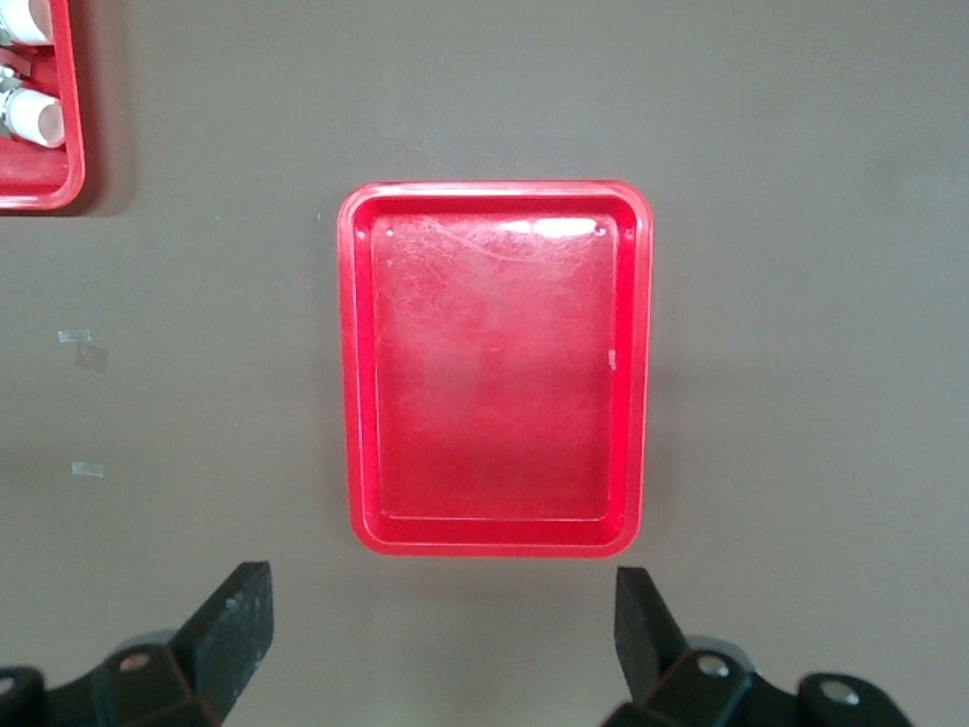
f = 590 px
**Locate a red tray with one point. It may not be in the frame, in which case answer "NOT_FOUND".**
column 358, row 377

